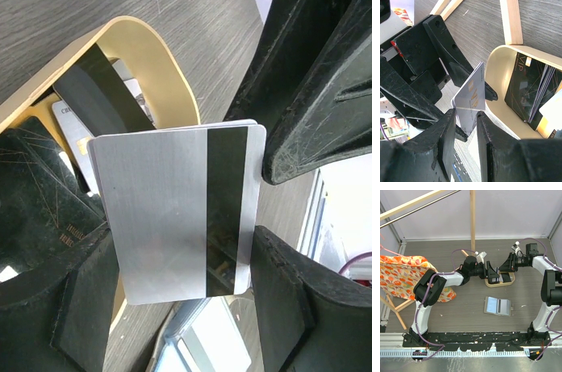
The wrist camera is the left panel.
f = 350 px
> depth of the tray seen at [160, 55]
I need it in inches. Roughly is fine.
9
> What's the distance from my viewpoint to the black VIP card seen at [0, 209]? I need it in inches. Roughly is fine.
6
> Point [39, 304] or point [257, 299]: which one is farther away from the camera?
point [257, 299]
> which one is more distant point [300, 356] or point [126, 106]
point [126, 106]
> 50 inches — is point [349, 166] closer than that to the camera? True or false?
True
